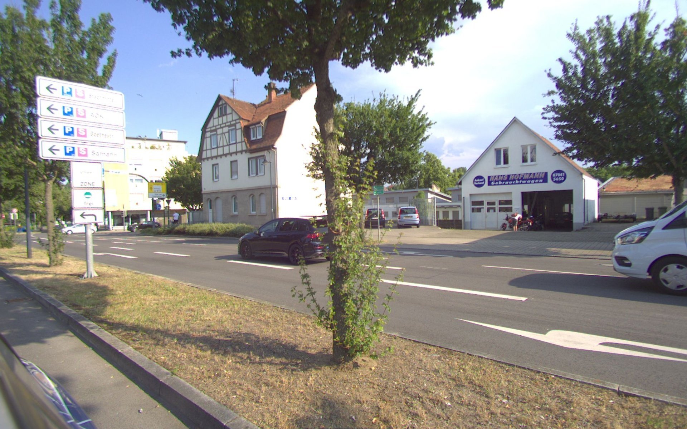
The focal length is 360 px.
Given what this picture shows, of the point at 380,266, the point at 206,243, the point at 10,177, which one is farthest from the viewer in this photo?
the point at 206,243

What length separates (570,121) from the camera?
12001mm

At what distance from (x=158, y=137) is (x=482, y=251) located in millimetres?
72446

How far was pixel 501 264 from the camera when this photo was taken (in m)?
10.2

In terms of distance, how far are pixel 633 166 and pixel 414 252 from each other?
26.0ft

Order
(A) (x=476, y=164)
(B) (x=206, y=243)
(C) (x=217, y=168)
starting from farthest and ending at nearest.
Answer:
(C) (x=217, y=168) > (A) (x=476, y=164) > (B) (x=206, y=243)

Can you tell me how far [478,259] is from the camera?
11.5 meters

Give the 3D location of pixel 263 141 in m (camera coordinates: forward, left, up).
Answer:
(28.31, 5.92, 5.52)

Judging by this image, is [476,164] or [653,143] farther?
[476,164]

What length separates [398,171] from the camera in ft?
55.8

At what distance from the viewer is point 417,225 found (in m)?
25.5

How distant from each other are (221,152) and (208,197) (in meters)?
4.59

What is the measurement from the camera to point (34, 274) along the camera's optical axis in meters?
9.22

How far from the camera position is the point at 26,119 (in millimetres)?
11039

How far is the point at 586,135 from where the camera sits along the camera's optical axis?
11.7 meters

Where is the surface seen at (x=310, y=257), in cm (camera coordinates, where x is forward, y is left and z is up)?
(1031, 79, -125)

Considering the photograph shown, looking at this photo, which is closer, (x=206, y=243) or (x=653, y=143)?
(x=653, y=143)

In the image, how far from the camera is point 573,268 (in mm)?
9222

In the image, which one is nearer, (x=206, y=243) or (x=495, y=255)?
(x=495, y=255)

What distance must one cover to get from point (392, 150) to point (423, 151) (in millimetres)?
2482

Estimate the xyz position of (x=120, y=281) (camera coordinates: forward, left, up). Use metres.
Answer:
(7.81, 4.77, -1.44)

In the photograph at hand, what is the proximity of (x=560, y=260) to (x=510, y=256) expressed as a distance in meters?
1.48

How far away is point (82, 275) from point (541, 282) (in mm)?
10351
